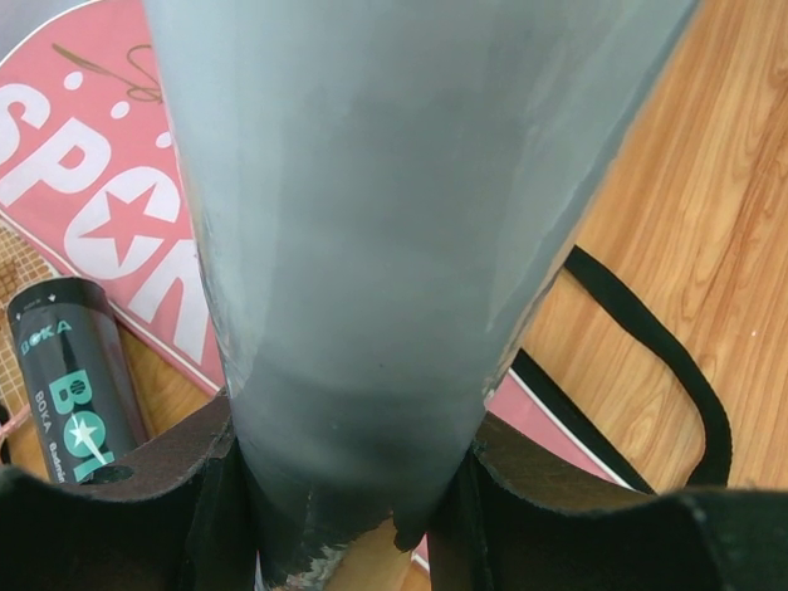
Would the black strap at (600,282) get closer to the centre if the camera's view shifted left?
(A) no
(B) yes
(A)
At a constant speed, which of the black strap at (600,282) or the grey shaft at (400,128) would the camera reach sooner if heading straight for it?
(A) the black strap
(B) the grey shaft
(B)
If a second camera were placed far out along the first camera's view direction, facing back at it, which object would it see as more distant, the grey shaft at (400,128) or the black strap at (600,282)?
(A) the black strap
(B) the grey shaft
(B)
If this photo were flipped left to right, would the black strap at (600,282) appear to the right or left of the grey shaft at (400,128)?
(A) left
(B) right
(A)
